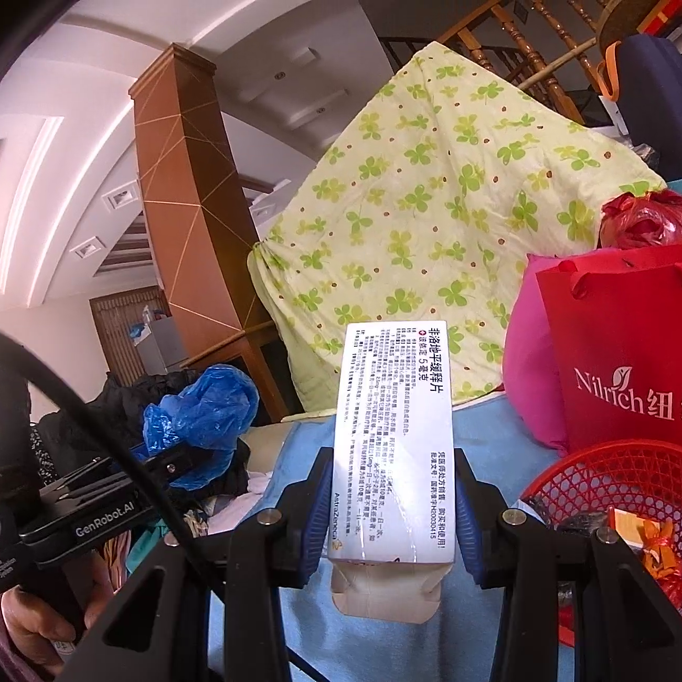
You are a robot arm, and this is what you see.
<question>Confirm or deny: the white medicine box is wider than 60 millimetres.</question>
<answer>nope</answer>
<question>Please identify which of the pink cushion and the white medicine box is nearest the camera.</question>
<answer>the white medicine box</answer>
<question>Using depth, how far is the pink cushion seen at (x=532, y=368) from the white medicine box seen at (x=395, y=441)? No need to be exact. Say it as you would aloud.</question>
<answer>five hundred twenty millimetres</answer>
